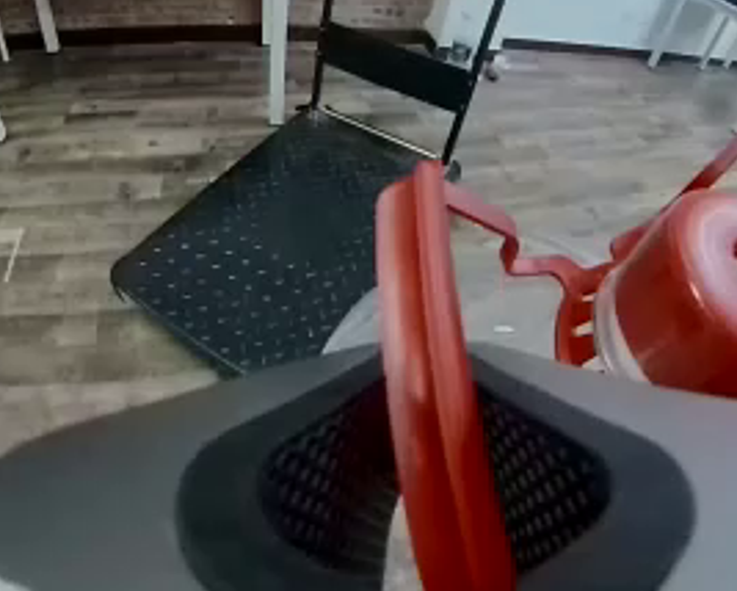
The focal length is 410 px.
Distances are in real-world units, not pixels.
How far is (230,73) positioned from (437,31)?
1.111m

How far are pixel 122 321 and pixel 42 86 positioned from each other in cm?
123.1

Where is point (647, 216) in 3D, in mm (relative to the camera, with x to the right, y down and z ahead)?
(1153, -255, 1491)

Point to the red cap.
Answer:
(730, 288)

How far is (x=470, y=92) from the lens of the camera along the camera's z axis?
3.191 ft

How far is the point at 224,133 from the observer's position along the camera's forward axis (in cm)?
142.1

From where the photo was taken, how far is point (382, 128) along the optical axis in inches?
61.94

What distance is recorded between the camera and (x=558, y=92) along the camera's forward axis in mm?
1951

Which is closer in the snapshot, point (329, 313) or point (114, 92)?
point (329, 313)

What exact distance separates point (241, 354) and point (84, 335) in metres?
0.455

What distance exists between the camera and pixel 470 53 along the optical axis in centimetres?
189.9

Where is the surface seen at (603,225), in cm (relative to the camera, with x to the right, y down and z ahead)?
(89.1, -22.1, 143.0)

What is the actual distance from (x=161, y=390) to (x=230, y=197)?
0.498 m

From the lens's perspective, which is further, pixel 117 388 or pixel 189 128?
pixel 189 128

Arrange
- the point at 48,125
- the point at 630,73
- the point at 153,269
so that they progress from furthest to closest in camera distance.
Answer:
the point at 630,73, the point at 48,125, the point at 153,269

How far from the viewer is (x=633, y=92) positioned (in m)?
2.114

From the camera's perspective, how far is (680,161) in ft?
5.736

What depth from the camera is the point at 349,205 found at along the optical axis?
1.104m
